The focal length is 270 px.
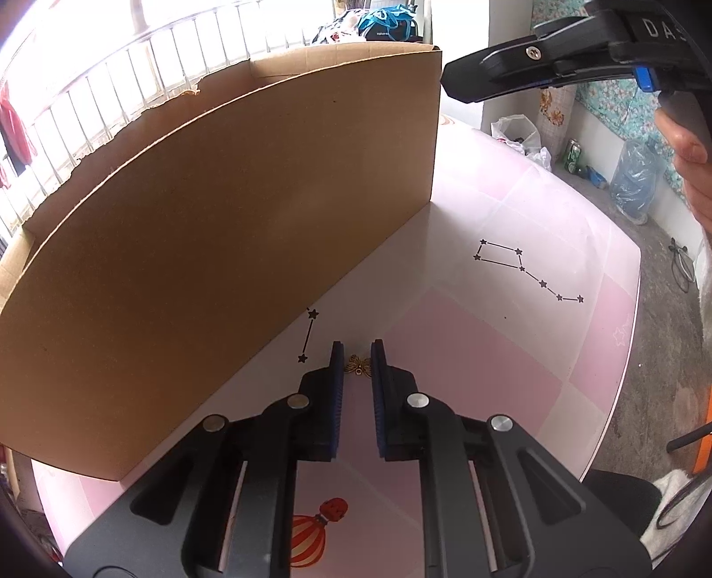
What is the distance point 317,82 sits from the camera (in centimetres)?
7.1

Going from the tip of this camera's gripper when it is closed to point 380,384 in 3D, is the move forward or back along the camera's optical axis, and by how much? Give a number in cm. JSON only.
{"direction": "back", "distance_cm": 4.5}

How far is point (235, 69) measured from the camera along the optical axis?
19.8cm

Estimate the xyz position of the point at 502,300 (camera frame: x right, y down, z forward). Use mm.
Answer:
(83, 10, 141)

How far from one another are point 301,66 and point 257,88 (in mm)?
87

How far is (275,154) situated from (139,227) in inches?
1.89

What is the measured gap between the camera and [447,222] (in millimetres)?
181

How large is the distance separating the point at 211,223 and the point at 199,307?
33 mm

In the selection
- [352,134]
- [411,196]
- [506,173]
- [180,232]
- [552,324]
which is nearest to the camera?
[180,232]

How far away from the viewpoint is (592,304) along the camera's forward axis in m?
0.129

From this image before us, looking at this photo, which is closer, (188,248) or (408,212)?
(188,248)

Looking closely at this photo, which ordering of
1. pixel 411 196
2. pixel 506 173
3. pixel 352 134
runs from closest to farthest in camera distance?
pixel 352 134, pixel 411 196, pixel 506 173

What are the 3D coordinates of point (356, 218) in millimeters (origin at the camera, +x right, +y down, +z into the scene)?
(0, -33, 136)

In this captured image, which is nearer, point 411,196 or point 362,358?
point 362,358

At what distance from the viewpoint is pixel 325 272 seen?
0.467 feet

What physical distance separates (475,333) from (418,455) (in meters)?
0.086

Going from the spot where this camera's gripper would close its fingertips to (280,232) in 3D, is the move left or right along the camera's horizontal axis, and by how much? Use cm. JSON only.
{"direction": "left", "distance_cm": 2.9}

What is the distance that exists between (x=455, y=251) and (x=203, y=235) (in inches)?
5.60

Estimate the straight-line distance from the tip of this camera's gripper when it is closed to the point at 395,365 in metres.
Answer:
0.019

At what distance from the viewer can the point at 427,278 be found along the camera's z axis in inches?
6.09

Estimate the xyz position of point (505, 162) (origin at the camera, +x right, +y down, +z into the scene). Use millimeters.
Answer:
(149, -121, 227)

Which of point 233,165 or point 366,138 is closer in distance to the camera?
point 233,165

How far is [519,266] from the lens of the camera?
0.153 m

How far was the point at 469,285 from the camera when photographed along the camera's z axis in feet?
0.491

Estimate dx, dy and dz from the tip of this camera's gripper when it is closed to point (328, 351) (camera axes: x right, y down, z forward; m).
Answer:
(-0.014, 0.000, 0.003)

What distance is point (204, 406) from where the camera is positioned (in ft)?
0.384
